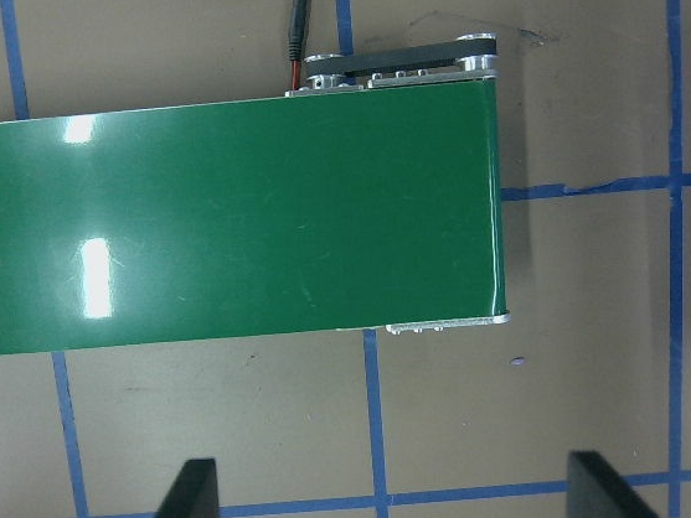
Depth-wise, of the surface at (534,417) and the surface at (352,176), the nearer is the surface at (352,176).
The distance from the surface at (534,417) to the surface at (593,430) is 5 centimetres.
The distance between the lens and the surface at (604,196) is 43 centimetres.
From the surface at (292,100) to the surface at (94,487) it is 35 centimetres.
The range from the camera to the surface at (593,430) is 46 centimetres.
